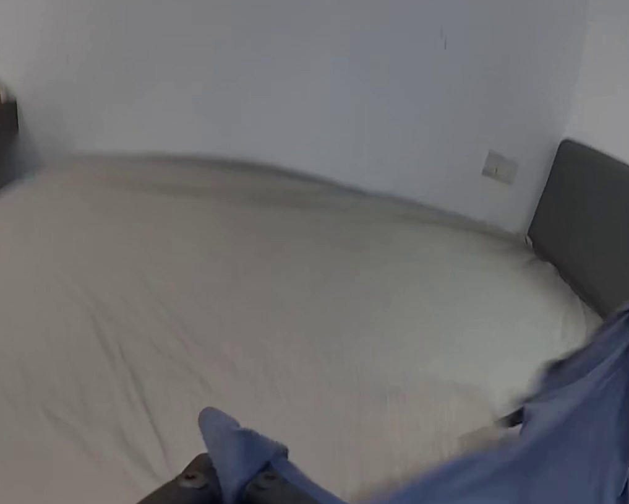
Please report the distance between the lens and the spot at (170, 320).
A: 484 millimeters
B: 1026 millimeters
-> A
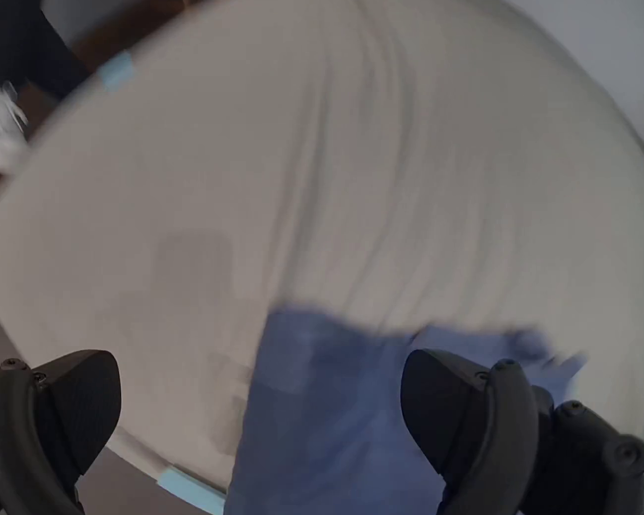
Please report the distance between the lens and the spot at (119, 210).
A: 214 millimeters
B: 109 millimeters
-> A
